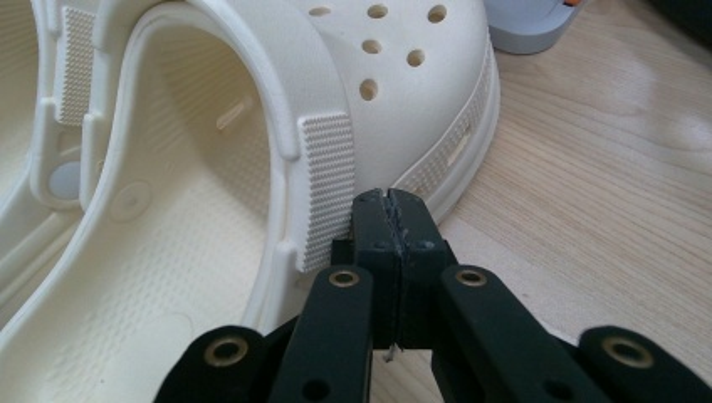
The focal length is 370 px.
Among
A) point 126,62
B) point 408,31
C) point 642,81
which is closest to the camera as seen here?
point 126,62

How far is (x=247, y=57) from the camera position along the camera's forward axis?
7.6 centimetres

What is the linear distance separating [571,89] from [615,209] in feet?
0.214

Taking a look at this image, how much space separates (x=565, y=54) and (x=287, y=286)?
193mm

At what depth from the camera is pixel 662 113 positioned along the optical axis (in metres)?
0.169

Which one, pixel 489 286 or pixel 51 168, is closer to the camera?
pixel 489 286

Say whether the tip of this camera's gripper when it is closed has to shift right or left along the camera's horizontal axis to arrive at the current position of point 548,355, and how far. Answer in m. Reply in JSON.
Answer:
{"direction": "right", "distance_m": 0.019}

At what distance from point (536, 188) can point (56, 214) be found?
0.657 ft

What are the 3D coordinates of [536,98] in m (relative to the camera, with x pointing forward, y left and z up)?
(0.182, -0.091, 0.052)

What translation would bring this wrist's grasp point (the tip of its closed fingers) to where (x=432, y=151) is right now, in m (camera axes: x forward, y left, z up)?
(0.014, -0.018, 0.024)

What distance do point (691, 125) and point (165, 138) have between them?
8.77 inches

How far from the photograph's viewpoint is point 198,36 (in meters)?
0.110

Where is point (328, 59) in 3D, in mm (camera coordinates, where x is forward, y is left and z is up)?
(88, 6, 34)

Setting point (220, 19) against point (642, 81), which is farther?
point (642, 81)

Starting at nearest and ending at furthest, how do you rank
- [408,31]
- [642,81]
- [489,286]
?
[489,286] → [408,31] → [642,81]

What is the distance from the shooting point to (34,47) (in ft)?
0.544

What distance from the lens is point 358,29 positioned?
123 millimetres

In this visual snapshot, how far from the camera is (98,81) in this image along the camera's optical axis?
0.108 metres

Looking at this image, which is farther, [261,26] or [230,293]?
[230,293]

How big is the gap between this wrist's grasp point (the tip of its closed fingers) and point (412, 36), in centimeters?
6.6

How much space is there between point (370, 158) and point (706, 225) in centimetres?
14.5

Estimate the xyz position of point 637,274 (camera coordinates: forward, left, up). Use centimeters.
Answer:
(14.2, -11.0, -2.9)

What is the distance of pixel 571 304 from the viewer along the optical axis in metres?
0.140

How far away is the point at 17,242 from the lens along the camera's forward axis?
13.8cm

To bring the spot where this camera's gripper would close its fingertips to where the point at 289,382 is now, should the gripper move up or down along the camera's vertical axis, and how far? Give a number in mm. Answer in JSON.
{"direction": "down", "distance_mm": 17}

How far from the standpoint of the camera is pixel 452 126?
5.10 inches

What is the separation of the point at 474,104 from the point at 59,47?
0.141 meters
